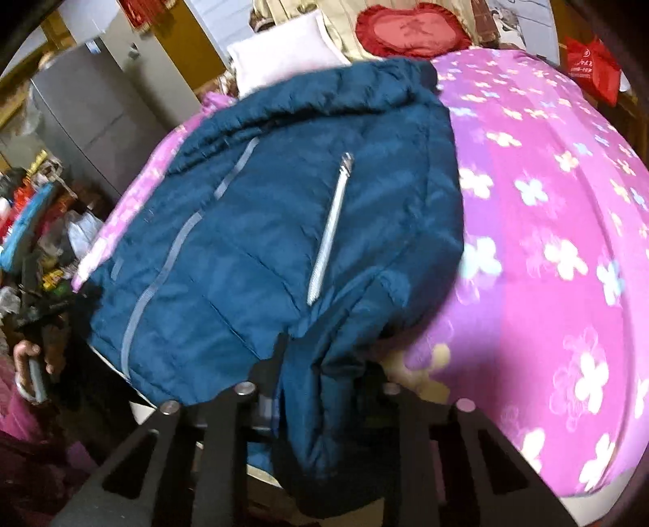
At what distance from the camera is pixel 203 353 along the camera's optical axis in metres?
0.15

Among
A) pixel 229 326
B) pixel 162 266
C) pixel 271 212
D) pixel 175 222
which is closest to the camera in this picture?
pixel 229 326

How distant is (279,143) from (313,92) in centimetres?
10.4

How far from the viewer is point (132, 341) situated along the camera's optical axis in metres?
0.18

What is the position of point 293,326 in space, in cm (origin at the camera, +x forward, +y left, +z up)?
(13.3, 1.1, -2.7)

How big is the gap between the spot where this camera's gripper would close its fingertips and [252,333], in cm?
4.0

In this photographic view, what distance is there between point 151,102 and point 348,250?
2130 mm

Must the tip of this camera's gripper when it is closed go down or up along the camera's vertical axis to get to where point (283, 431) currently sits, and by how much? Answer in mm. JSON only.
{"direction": "down", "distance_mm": 19}

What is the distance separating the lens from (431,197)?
0.474ft

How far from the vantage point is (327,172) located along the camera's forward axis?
0.20m

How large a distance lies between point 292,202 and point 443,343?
0.15 meters

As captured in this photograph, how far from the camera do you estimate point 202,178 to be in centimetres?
30.7

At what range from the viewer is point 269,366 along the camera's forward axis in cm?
8.9

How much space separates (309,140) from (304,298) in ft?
0.64

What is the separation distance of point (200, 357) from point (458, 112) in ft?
1.31

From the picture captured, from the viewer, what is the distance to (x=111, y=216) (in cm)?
60.5

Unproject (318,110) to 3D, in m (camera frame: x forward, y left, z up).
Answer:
(0.292, -0.007, 0.233)

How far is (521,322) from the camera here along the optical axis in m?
0.11

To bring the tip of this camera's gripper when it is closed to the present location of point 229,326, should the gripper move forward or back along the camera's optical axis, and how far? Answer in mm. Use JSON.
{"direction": "forward", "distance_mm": 24}

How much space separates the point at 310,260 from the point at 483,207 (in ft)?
0.47

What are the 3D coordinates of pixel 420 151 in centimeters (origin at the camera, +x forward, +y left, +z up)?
(17.4, -8.9, 10.5)

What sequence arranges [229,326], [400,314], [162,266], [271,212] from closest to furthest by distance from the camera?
[400,314] → [229,326] → [271,212] → [162,266]

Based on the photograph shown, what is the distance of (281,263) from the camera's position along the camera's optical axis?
0.533 ft

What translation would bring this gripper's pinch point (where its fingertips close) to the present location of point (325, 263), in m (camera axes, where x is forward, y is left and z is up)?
(0.020, -0.006, 0.045)

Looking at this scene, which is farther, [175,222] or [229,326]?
[175,222]

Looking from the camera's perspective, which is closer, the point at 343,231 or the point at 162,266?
the point at 343,231

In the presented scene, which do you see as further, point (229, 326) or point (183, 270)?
point (183, 270)
